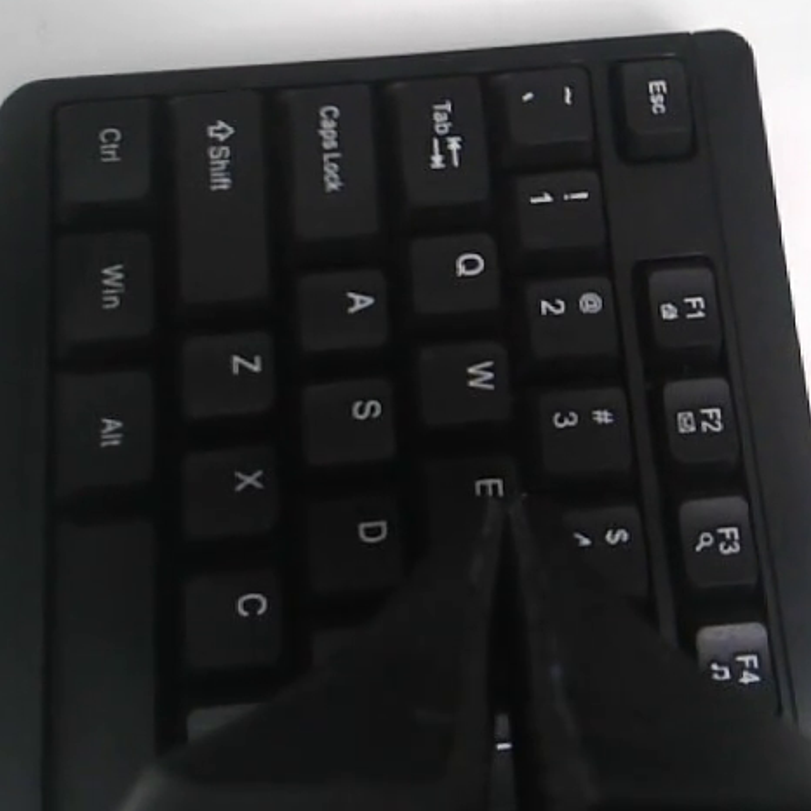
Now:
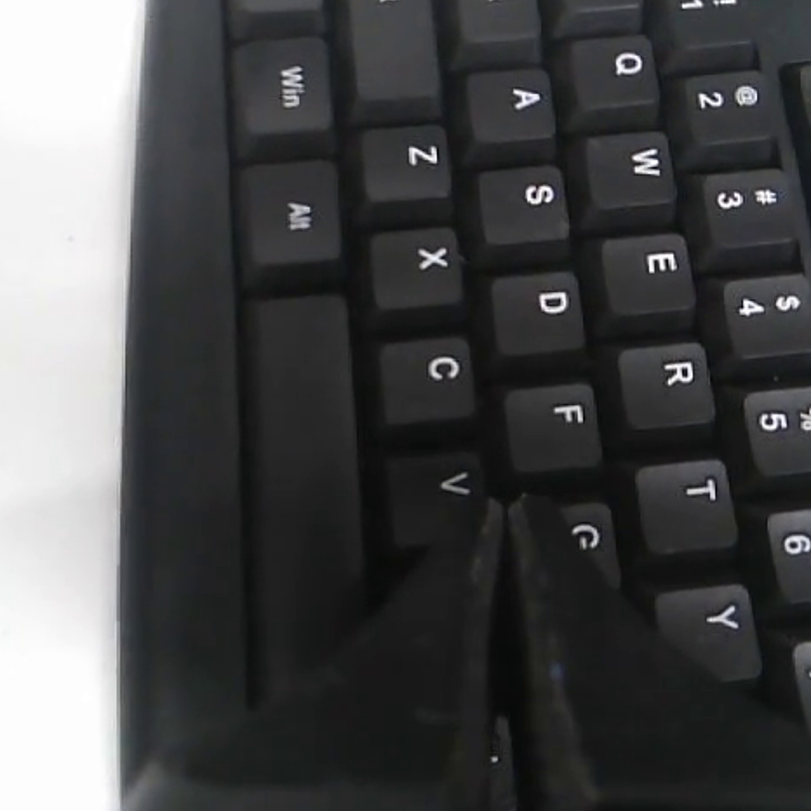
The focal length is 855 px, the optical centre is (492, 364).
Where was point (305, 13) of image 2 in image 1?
[132, 202]
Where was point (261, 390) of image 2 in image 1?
[63, 623]
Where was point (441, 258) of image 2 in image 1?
[256, 480]
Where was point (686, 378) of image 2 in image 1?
hidden
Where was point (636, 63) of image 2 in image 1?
[478, 264]
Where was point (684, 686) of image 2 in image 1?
on the gripper
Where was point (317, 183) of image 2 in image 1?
[132, 398]
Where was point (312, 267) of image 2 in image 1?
[122, 488]
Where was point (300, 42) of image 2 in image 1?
[124, 236]
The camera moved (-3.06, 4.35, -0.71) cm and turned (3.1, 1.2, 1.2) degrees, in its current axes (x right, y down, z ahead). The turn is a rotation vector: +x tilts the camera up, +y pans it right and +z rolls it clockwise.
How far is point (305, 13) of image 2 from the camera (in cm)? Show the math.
In image 1: (132, 202)
Lens distortion: small
Corrected for the turn = (132, 202) rotated by (-3.1, -1.2, -1.2) degrees = (111, 256)
Shift in y = 256 − 13 = 243 px
Pixels from centre = 256 − 364 = -108 px
Depth = (focal length × move down − pixels from centre × move ahead) / shift = (855 × 4.35 − (-108) × (-0.71)) / 243 = (3719.25 − 76.68) / 243 = 3642.57 / 243 = 15.0 cm
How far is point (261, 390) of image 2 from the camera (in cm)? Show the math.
In image 1: (63, 623)
Lens distortion: small
Corrected for the turn = (63, 623) rotated by (-3.1, -1.2, -1.2) degrees = (38, 687)
Shift in y = 687 − 390 = 297 px
Pixels from centre = 687 − 364 = 323 px
Depth = (focal length × move down − pixels from centre × move ahead) / shift = (855 × 4.35 − 323 × (-0.71)) / 297 = (3719.25 − (-229.33)) / 297 = 3948.58 / 297 = 13.3 cm
